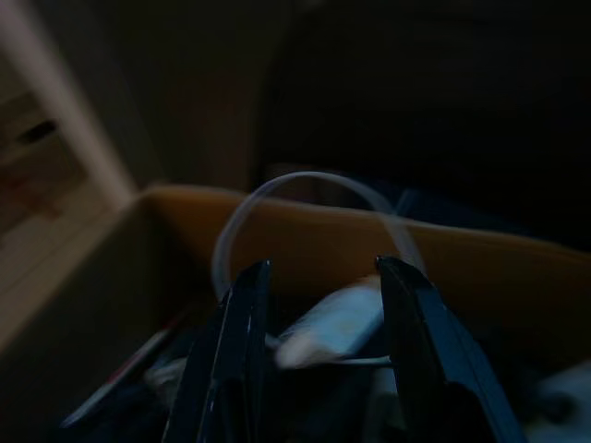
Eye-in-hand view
Checking: how far is the spot at pixel (439, 244) from my camera right now (mm)? Leave out the unit.
Answer:
296
is the spot at pixel (212, 326) behind the white charger near (332, 329) depth-wise
Answer:
No
Please compute the straight-line distance between the spot at pixel (150, 330) and the white charger near (332, 329). In mm, please. Leave out the unit.
Answer:
264
How much distance separates the camera from the spot at pixel (281, 348) (mm)? Leave out the unit.
Answer:
255
Say which is more distant from the camera: the spot at pixel (171, 329) or the spot at pixel (394, 296).
Answer:
spot at pixel (171, 329)
Find the depth of the spot at pixel (150, 330). In mm, please. Leave out the unit.
Answer:
445
Find the distance between the spot at pixel (143, 355) and the camera. In mm, please. Leave out the unit.
Answer:
423
